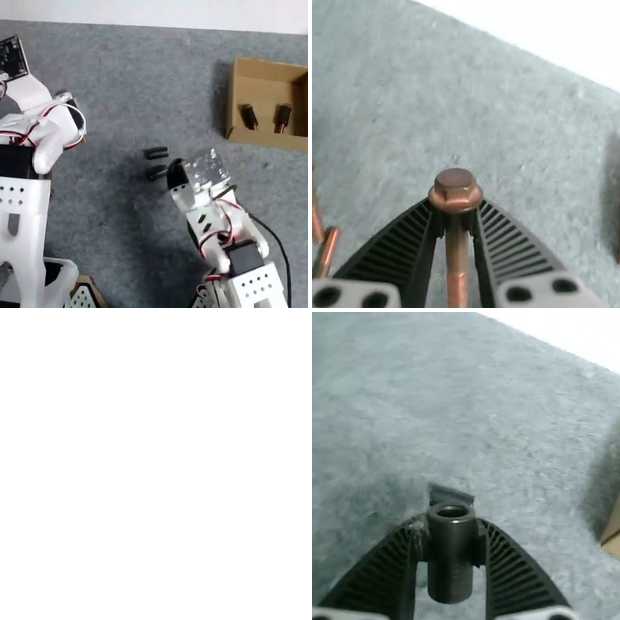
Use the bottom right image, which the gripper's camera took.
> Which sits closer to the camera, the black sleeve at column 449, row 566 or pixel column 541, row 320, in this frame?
black sleeve at column 449, row 566
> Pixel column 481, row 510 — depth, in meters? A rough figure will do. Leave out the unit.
0.25
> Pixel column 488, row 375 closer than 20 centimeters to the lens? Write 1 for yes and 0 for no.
0
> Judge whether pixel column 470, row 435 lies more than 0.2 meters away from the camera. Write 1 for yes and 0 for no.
1
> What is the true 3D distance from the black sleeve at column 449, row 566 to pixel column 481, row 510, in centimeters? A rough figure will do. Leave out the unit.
14
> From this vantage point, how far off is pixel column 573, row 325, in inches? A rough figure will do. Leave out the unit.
16
